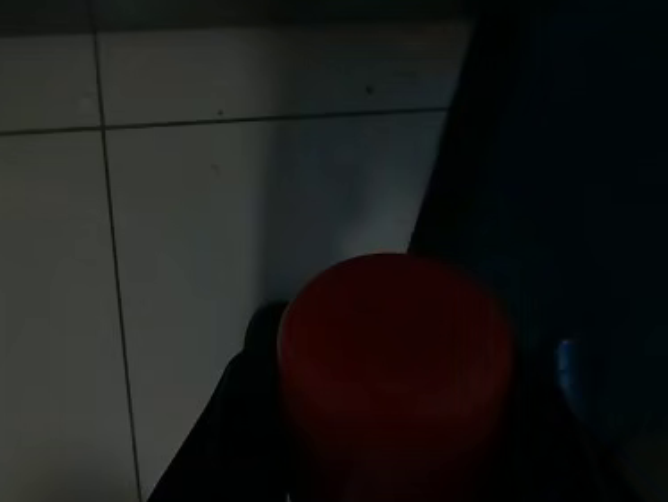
Prompt: For this photo, is the spot at pixel <379, 104> or the spot at pixel <484, 342> closer to the camera?
Response: spot at pixel <484, 342>

Prompt: What's the depth of the spot at pixel <481, 345> in this frame in metres? No need to be exact. Just the number.
Response: 0.07

Prompt: Checking: how far is the spot at pixel <143, 77> from my camera right now in metres? No need to be exact. Just the number.
Response: 0.63

Prompt: Find the depth of the spot at pixel <63, 152>. Answer in metres. No need to be exact. Just the number.
Response: 0.63

Prompt: Guess how far the spot at pixel <258, 302> is from the lens. Answer in metres. No need to be exact. Just the number.
Response: 0.66

